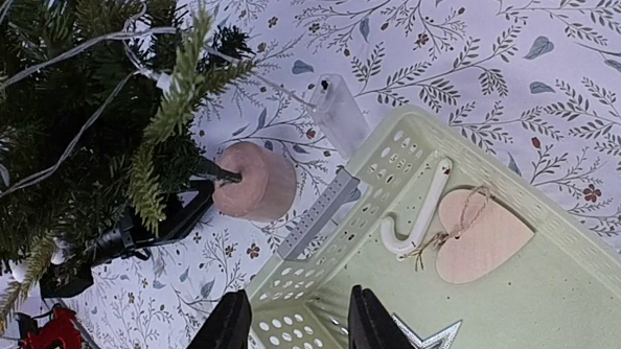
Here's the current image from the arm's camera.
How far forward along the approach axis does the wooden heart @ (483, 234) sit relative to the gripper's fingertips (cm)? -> 11.5 cm
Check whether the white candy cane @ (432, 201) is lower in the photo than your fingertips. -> no
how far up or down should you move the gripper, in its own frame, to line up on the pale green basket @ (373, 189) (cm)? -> down: 7.0 cm
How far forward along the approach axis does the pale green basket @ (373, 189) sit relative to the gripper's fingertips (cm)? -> 15.4 cm
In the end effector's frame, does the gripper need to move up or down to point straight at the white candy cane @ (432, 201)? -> down
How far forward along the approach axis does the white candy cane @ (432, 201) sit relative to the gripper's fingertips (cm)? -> 15.4 cm
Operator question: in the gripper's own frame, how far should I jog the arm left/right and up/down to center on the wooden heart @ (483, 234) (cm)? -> right: 14.5 cm / down: 9.0 cm
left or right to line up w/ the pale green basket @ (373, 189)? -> right
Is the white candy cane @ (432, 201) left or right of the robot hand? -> right
